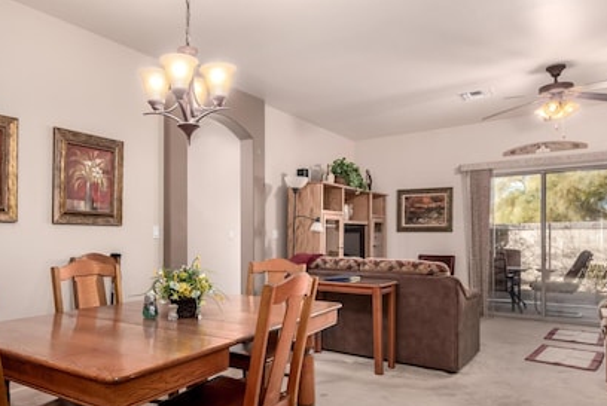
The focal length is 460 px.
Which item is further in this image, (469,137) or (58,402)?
(469,137)

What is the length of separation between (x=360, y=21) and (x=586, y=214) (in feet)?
14.4

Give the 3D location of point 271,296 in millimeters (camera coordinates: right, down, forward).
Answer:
(-108, 307, 1476)

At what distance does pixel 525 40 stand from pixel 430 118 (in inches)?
98.6

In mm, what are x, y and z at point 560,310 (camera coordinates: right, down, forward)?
(3369, 1452, 6479)

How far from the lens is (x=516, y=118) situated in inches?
263

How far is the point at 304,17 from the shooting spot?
3552 millimetres

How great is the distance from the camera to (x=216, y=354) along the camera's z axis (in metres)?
1.56

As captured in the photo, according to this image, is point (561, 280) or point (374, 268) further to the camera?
point (561, 280)

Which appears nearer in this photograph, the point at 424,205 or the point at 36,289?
the point at 36,289

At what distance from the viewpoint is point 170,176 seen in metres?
4.12

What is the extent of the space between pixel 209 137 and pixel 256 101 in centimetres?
92

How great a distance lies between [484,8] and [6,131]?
343cm

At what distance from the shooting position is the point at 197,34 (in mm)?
3743

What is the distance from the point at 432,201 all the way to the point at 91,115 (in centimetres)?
520

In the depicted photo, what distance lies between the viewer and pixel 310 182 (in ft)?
19.3

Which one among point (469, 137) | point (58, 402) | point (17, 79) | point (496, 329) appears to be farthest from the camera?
point (469, 137)

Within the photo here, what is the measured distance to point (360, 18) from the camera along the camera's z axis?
363 centimetres

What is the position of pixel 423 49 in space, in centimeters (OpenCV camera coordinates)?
(100, -130, 426)

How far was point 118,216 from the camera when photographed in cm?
370

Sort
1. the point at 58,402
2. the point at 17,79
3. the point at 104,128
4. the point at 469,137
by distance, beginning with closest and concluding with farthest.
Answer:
1. the point at 58,402
2. the point at 17,79
3. the point at 104,128
4. the point at 469,137

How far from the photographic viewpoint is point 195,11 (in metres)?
3.36

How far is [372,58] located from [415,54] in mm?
368
